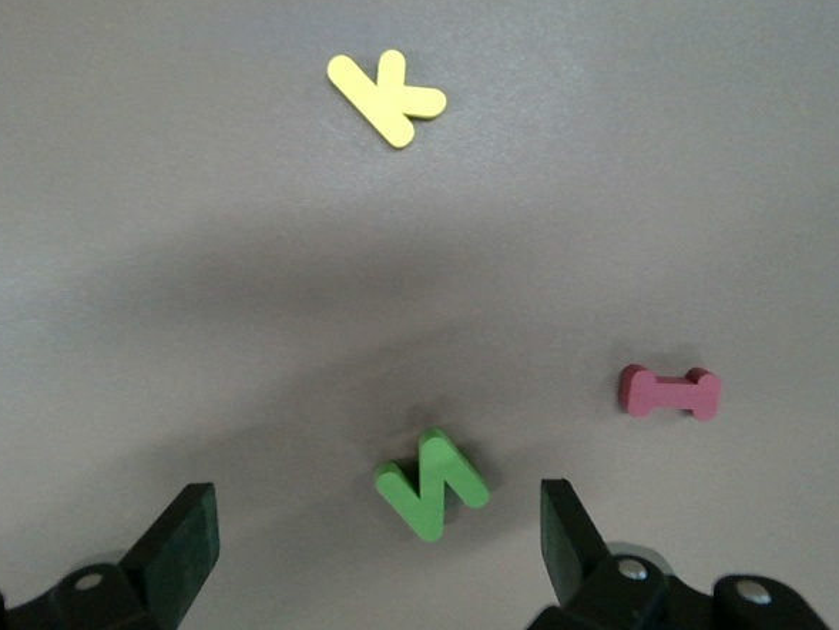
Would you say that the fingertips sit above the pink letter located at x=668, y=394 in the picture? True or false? false
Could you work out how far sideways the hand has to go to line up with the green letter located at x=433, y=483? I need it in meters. 0.017 meters right
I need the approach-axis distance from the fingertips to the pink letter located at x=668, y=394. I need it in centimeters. roughly 2.4 centimeters
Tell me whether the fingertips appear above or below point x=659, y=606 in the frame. above
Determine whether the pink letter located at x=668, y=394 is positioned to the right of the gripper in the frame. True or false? true
